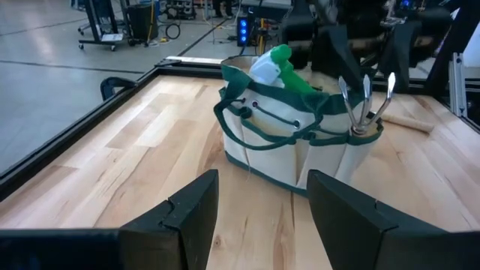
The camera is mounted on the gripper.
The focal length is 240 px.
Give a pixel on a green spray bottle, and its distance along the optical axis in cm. (x=281, y=64), 23.3 centimeters
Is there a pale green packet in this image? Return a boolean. false
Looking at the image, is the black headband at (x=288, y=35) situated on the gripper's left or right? I can't spot any black headband.
